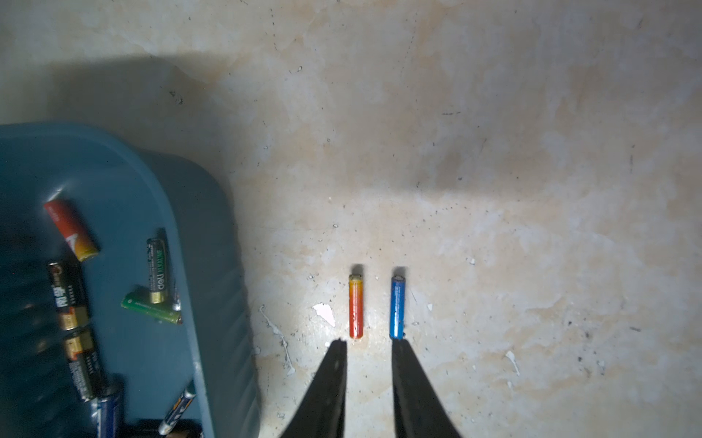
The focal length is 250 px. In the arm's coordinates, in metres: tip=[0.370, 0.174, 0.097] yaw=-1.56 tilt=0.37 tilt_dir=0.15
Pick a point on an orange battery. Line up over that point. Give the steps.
Orange battery: at (354, 279)
Going straight down, the gripper lands at: (364, 281)
Error right in the image ~ -0.007 m
Error up in the image ~ 0.002 m
Image right, in the arm's axes = (cos(yaw), sin(yaw)) = (cos(-1.56), sin(-1.56)) = (0.011, -1.000)
Image up, in the arm's axes = (-sin(yaw), cos(yaw)) = (1.000, 0.011)
Move = error right * image right + error up * image up = -0.007 * (0.011, -1.000) + 0.002 * (1.000, 0.011) = (0.002, 0.007) m
New position = tip + move = (0.370, 0.174) + (0.002, 0.007) = (0.372, 0.181) m
Distance to move = sqrt(0.002**2 + 0.007**2) = 0.007 m
Lined up already (within 0.02 m)? 0.007 < 0.02, so yes
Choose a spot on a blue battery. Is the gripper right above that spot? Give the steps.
Blue battery: at (398, 280)
Going straight down, the gripper lands at: (364, 281)
Error right in the image ~ 0.023 m
Error up in the image ~ 0.001 m
Image right, in the arm's axes = (cos(yaw), sin(yaw)) = (cos(-1.56), sin(-1.56)) = (0.011, -1.000)
Image up, in the arm's axes = (-sin(yaw), cos(yaw)) = (1.000, 0.011)
Move = error right * image right + error up * image up = 0.023 * (0.011, -1.000) + 0.001 * (1.000, 0.011) = (0.001, -0.023) m
New position = tip + move = (0.370, 0.174) + (0.001, -0.023) = (0.371, 0.151) m
Distance to move = sqrt(0.001**2 + (-0.023)**2) = 0.023 m
Lined up (within 0.02 m)? 0.023 >= 0.02, so no
